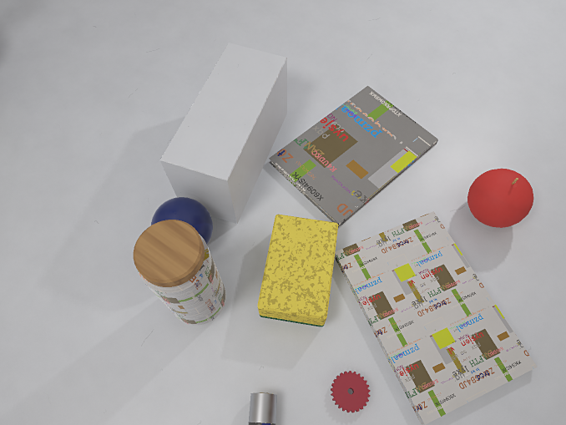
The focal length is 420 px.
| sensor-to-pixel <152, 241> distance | 34 centimetres |
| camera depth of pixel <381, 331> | 44 centimetres |
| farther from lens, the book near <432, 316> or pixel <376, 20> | pixel <376, 20> |
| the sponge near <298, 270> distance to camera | 44 centimetres |
